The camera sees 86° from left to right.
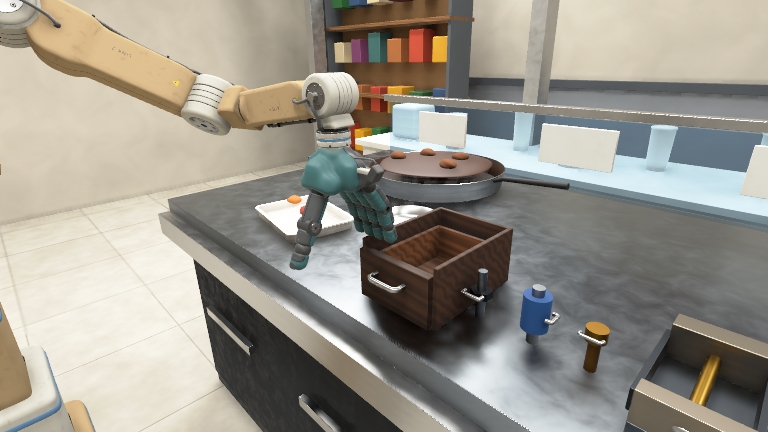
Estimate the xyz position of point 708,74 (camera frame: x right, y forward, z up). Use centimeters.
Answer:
(208.3, 264.0, 90.8)

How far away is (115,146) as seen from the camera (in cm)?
407.4

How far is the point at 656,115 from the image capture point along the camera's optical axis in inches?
50.42

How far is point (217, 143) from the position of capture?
4773 millimetres

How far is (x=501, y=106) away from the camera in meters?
1.648

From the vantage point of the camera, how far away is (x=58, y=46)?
28.31 inches

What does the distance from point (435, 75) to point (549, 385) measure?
334.2 centimetres

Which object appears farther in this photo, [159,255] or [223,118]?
[159,255]

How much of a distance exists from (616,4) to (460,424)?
3.274 metres

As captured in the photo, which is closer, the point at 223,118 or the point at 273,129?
the point at 223,118

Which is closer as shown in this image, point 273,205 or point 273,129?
point 273,205

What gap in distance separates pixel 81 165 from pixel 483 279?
443.7 cm

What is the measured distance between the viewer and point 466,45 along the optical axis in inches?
131.14

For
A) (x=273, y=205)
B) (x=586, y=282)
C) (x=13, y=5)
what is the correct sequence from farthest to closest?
(x=273, y=205) > (x=586, y=282) > (x=13, y=5)

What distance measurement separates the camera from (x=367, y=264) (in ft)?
2.784

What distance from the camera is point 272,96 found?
2.434 feet

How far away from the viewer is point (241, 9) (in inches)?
180.67

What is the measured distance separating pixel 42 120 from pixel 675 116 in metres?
4.613

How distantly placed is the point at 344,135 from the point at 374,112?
12.203 feet

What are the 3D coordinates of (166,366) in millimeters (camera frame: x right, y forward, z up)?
(-1014, 1917, -701)

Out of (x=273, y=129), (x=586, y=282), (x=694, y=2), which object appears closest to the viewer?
(x=586, y=282)

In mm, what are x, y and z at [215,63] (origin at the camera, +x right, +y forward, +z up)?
(-1859, 4538, 1683)

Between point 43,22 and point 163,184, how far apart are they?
164.44 inches
